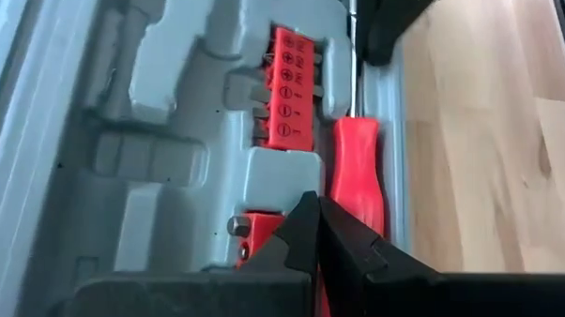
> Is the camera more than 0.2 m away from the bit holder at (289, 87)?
no
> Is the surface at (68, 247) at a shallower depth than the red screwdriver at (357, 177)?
yes
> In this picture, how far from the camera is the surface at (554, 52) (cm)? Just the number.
20.4
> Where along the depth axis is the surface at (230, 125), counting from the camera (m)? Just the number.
0.109
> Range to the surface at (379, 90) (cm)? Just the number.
12.8
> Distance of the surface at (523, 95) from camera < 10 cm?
no
